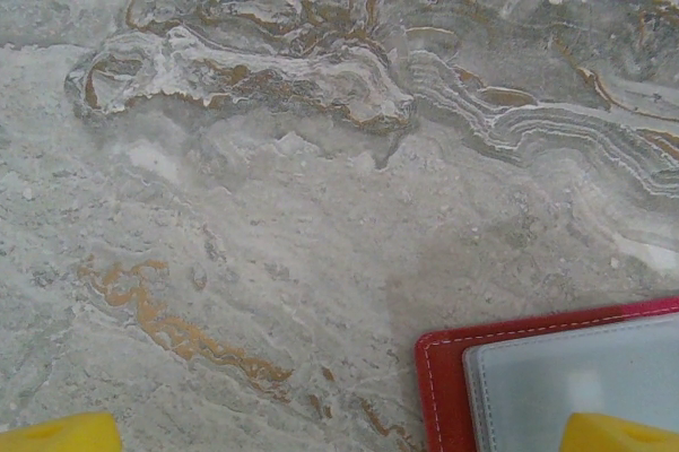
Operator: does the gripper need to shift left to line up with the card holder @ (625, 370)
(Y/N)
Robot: N
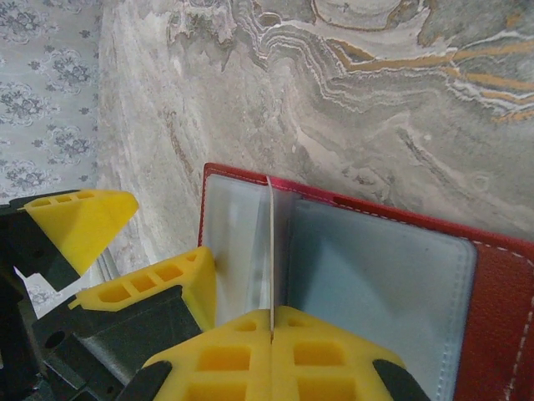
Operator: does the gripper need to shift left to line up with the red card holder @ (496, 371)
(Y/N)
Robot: N
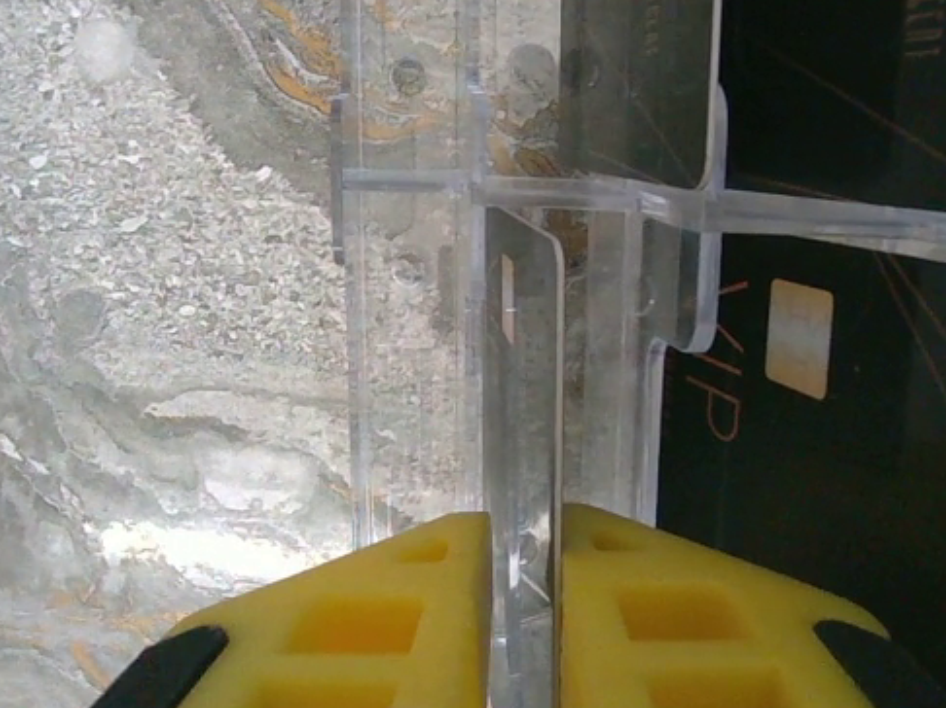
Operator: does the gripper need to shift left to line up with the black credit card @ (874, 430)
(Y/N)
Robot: N
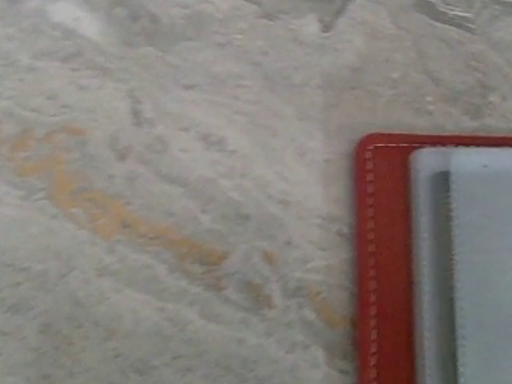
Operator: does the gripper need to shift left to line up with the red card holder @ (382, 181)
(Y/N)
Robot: N
